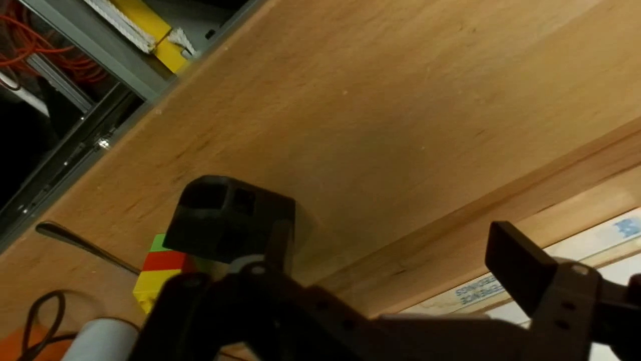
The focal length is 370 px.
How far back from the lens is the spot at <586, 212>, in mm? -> approx. 309 millimeters
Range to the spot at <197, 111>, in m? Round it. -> approx. 0.24 meters
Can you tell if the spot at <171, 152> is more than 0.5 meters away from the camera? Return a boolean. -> false
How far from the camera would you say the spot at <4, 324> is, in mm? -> approx. 387 millimeters
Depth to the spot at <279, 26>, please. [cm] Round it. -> approx. 21 centimeters
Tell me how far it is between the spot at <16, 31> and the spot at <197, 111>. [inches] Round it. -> approx. 50 inches
